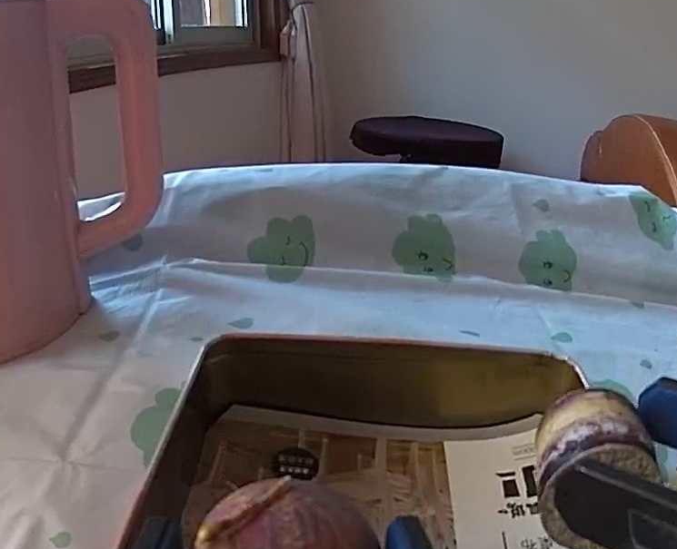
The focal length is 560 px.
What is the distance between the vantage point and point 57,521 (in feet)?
0.56

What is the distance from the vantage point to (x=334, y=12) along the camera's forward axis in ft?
7.81

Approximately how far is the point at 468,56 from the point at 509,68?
18.6cm

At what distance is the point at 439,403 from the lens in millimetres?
226

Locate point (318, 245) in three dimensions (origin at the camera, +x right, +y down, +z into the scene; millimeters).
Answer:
(-13, -20, 380)

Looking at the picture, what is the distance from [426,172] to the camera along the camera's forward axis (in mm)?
419

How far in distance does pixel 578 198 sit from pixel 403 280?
6.91 inches

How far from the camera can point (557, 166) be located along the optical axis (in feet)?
7.85

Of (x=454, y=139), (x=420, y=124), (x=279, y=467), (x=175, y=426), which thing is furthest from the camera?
(x=420, y=124)

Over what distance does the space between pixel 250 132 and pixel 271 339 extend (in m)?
2.01

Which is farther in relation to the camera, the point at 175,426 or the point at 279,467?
the point at 279,467

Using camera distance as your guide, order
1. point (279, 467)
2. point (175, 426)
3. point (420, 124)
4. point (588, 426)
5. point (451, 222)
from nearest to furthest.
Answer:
point (588, 426), point (175, 426), point (279, 467), point (451, 222), point (420, 124)

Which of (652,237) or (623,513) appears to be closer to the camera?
(623,513)

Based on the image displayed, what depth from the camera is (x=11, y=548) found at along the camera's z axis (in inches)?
6.17

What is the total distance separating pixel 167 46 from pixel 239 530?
1.81 meters

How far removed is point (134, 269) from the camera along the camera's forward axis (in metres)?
0.37

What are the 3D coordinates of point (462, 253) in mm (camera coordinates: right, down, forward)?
(87, -16, 382)

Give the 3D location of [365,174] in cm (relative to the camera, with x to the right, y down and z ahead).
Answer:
(2.1, -7.5, 41.1)

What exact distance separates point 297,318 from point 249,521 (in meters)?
0.22

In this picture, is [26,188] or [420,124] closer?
[26,188]

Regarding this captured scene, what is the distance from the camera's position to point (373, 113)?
2516mm

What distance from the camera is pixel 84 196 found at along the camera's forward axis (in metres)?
1.30

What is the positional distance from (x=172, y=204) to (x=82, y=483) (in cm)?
23.7
